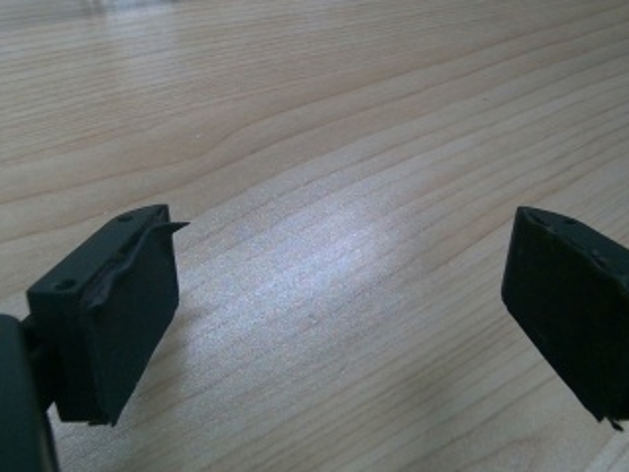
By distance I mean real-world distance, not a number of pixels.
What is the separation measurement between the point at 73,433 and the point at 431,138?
0.148m

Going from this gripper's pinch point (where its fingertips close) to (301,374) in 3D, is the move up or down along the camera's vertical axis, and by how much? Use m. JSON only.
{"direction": "down", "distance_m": 0.036}

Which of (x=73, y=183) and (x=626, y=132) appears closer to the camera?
(x=73, y=183)

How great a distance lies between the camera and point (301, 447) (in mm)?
107

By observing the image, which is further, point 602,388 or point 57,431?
point 57,431

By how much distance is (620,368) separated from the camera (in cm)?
7.1

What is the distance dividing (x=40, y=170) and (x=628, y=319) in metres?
0.150

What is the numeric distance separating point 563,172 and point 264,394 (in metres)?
0.146

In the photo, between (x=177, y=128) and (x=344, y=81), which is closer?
(x=177, y=128)

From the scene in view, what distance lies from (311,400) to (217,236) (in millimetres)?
54

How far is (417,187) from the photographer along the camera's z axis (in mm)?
153

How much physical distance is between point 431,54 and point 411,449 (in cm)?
16.0

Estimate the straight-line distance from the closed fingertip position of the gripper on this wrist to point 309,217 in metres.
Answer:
0.031

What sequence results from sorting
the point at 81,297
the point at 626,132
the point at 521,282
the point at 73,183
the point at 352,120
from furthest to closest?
the point at 626,132 > the point at 352,120 > the point at 73,183 > the point at 521,282 > the point at 81,297

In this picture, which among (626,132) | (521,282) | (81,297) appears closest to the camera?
(81,297)

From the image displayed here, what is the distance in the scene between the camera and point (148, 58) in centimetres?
15.6

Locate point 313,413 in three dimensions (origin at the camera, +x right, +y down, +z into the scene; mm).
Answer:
(0, 47, 112)

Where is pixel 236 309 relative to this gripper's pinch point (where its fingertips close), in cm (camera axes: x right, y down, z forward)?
(-3.2, 1.9, 0.9)

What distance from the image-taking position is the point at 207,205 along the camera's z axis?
5.25 inches

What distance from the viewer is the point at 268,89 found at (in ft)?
0.527

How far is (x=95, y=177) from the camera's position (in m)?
0.130

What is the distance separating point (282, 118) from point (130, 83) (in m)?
0.054

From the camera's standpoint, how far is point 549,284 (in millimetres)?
88

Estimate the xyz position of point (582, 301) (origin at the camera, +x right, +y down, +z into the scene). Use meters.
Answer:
(0.050, 0.012, 0.078)

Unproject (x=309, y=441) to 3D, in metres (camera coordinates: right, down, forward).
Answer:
(-0.001, 0.052, 0.108)

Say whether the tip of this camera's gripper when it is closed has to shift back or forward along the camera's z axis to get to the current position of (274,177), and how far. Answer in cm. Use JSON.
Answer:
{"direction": "forward", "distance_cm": 3.1}

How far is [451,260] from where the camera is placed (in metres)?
0.142
